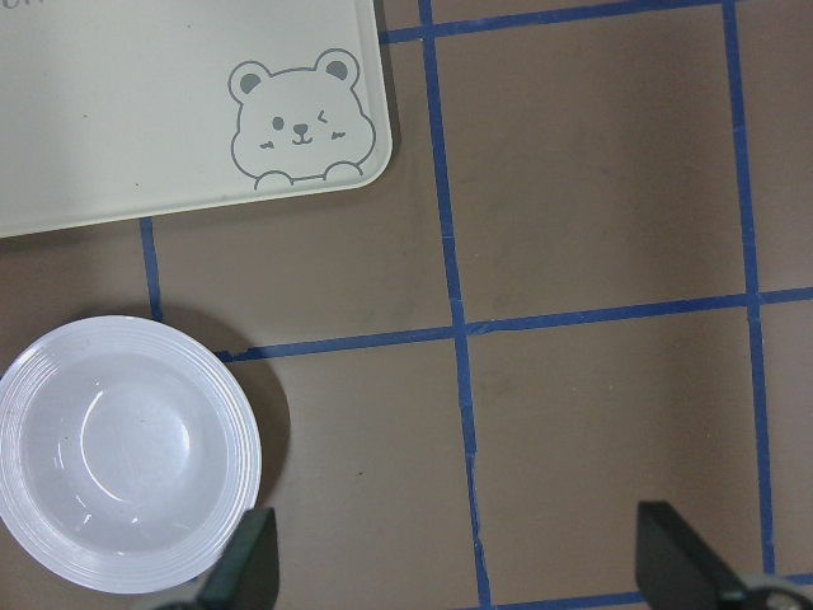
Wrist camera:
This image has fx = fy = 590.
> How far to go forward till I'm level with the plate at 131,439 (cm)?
32.2 centimeters
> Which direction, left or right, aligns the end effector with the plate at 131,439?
left
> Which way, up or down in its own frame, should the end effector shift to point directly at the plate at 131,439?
down
